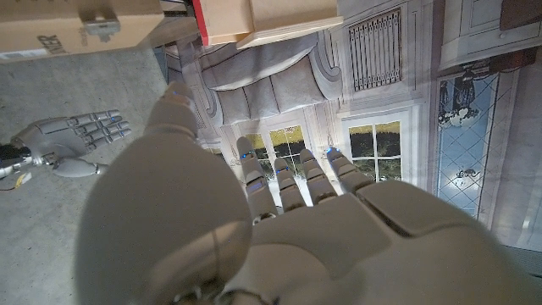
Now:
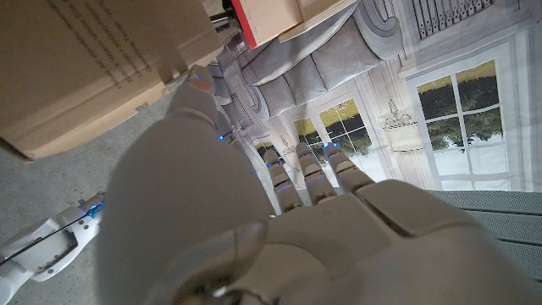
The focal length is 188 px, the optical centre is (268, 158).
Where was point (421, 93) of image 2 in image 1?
[351, 134]
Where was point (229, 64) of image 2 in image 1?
[191, 61]
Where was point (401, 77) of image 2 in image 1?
[339, 117]
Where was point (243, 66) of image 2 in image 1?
[204, 67]
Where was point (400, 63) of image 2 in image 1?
[338, 105]
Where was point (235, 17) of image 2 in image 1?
[190, 4]
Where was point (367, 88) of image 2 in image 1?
[312, 119]
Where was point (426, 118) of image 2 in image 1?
[353, 155]
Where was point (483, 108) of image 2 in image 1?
[390, 156]
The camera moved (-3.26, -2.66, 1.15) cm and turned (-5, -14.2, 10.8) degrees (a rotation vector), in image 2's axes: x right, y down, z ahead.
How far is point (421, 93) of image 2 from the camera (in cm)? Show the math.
In image 1: (351, 134)
Lens distortion: small
Corrected for the turn = (351, 134) rotated by (5, 14.2, -10.8) degrees = (408, 89)
Parallax in x = 408 − 421 = -13 px
Pixels from centre = 408 − 268 = 140 px
Depth = (focal length × move right − pixels from centre × move ahead) ÷ parallax = (188 × (-3.26) − 140 × 1.15) ÷ (-13) = (-612.88 − 161) ÷ (-13) = -773.88 ÷ (-13) = 59.5 cm
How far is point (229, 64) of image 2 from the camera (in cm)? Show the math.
In image 1: (191, 61)
Lens distortion: small, but non-square pixels can throw off triangulation
Depth ≈ 93.4 cm
